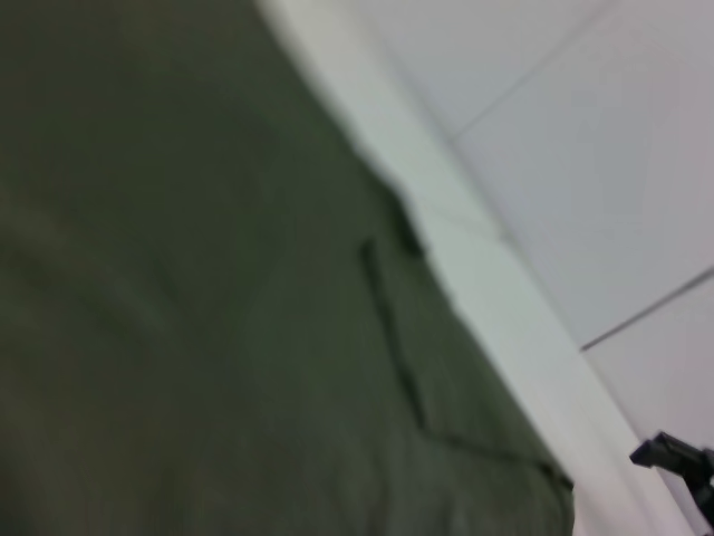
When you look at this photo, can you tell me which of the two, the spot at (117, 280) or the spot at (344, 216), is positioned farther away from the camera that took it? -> The spot at (344, 216).
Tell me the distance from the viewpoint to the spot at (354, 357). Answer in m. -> 0.404 m.
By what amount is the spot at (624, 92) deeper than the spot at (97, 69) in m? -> 0.473 m.
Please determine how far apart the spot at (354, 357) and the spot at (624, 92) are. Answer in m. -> 0.649 m.
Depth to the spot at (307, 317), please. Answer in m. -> 0.393 m.
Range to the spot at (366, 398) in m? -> 0.387 m.
